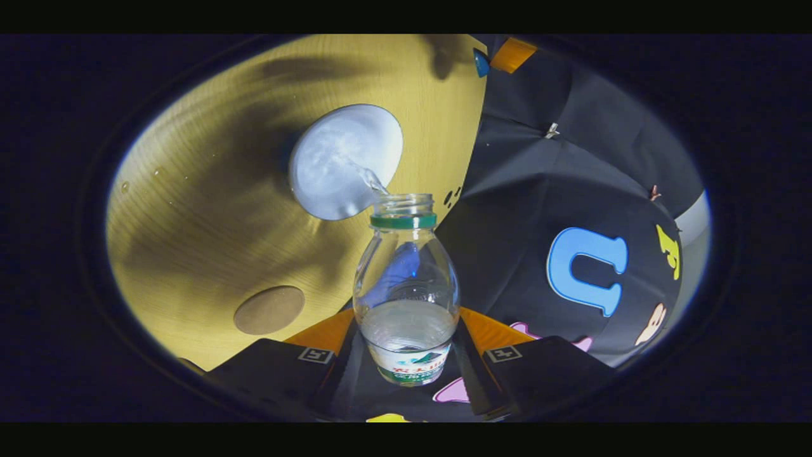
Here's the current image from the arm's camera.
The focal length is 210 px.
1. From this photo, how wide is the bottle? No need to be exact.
6 cm
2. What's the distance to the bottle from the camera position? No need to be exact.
10 cm
